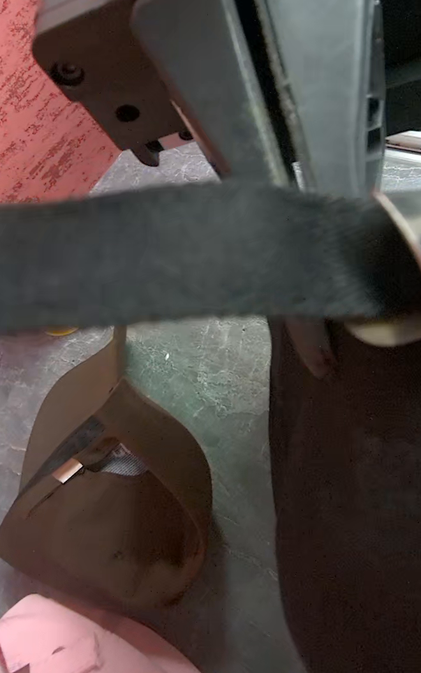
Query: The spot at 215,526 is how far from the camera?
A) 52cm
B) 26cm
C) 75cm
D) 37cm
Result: D
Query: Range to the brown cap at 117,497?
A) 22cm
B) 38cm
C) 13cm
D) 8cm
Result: B
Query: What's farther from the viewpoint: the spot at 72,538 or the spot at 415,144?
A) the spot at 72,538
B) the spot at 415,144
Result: B
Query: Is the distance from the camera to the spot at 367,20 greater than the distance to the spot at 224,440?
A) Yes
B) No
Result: B
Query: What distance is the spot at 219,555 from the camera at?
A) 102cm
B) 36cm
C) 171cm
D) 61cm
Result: B
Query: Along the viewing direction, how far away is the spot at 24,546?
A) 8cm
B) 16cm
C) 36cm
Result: C
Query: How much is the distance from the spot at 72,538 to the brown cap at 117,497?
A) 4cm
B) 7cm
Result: A
